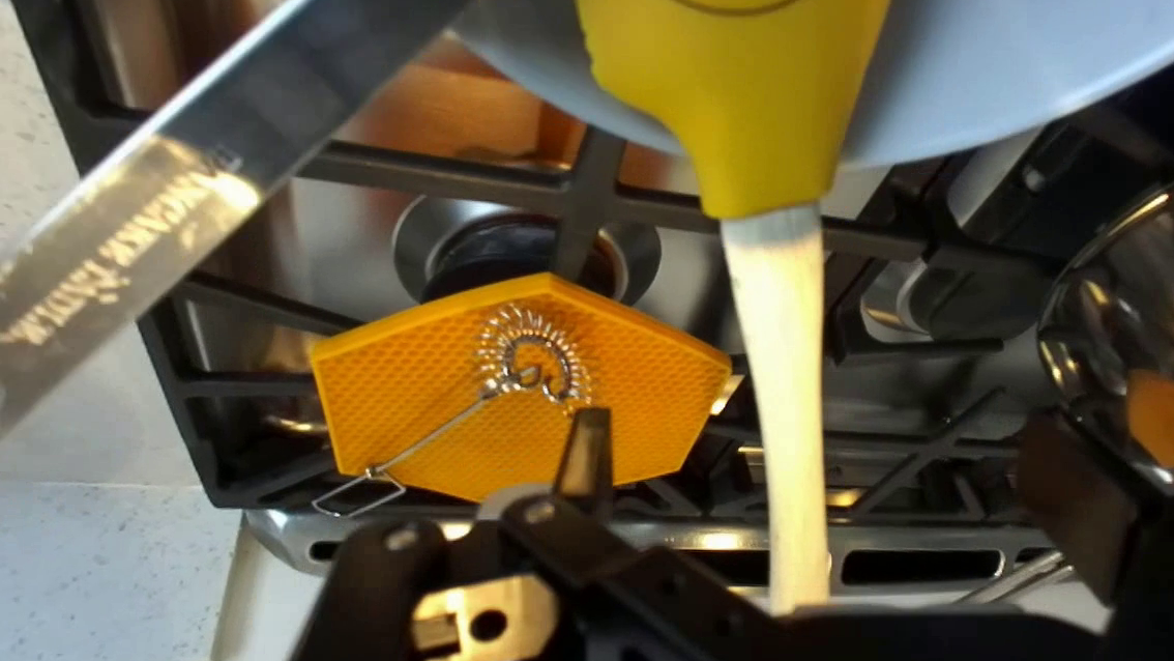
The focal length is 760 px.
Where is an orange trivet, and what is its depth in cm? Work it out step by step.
Position in the image: (435, 421)
Opposite edges: (322, 408), (729, 362)
Size in the image = sqrt((729 - 322)**2 + (408 - 362)**2) = 410 px
Actual size ~ 16.7 cm
Distance from the camera = focal length * actual size / size in the image = 760 * 16.7 / 410 = 31.0 cm
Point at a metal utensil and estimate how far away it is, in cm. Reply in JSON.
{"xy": [187, 202], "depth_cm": 13.4}
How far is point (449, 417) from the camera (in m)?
0.33
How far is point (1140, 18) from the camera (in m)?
0.15
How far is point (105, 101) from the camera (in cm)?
20.6
